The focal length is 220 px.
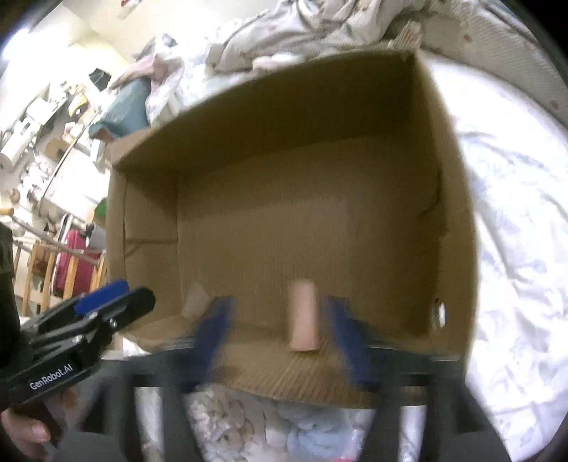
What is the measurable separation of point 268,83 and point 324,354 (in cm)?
18.5

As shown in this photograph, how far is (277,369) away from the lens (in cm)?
12.9

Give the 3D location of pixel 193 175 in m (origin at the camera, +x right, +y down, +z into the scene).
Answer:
(-0.111, -0.089, 0.247)

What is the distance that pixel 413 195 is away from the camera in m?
0.157

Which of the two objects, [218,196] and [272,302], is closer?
[272,302]

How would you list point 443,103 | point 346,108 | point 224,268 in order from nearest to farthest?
point 443,103, point 346,108, point 224,268

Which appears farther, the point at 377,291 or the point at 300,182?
the point at 300,182

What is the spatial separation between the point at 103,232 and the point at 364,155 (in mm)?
1948

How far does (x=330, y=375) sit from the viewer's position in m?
0.114

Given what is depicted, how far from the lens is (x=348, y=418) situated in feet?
0.332

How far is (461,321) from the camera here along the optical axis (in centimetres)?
7.3

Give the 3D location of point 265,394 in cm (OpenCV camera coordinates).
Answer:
(-0.9, 8.2, 10.1)

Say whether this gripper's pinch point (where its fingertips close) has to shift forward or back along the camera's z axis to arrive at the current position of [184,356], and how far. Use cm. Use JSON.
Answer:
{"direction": "back", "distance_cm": 6.0}

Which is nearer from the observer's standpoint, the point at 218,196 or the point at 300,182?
the point at 300,182

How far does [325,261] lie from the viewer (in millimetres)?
188

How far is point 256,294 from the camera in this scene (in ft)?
0.698

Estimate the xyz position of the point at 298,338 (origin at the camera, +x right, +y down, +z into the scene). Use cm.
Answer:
(1.3, 7.2, 16.0)

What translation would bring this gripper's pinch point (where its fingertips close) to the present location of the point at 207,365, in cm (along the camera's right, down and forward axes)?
(-2.8, 0.7, -6.1)

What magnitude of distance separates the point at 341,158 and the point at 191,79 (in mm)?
806

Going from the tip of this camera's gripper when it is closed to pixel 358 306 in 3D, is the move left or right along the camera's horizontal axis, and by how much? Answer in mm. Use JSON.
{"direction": "right", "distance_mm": 64}

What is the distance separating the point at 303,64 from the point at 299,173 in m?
0.114

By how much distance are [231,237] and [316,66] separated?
0.591 ft

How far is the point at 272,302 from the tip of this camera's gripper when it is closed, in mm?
79

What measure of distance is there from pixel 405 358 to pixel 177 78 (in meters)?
0.721

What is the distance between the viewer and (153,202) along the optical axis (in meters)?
0.226

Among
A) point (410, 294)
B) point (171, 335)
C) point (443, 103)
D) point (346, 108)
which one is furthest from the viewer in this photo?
point (171, 335)

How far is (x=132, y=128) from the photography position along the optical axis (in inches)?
16.19
